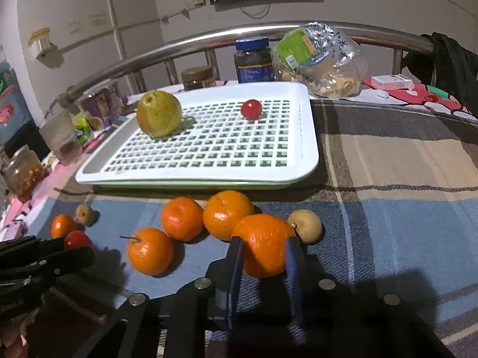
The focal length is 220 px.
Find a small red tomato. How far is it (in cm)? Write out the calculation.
Position in the image: (250, 109)
Edge pixels: (246, 119), (256, 99)
Apparent size = sqrt((256 - 246)**2 + (119 - 99)**2) = 22 px
Actual size ~ 3.0 cm
Depth = focal length * actual size / apparent size = 220 * 3.0 / 22 = 30.0 cm
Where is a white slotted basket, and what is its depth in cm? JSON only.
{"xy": [225, 150], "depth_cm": 24.6}
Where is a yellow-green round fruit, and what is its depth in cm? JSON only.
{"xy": [159, 109], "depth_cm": 25.6}
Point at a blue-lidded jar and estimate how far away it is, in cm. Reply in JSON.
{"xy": [252, 58], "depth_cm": 33.1}
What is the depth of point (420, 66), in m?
0.454
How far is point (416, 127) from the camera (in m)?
0.270
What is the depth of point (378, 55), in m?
1.178
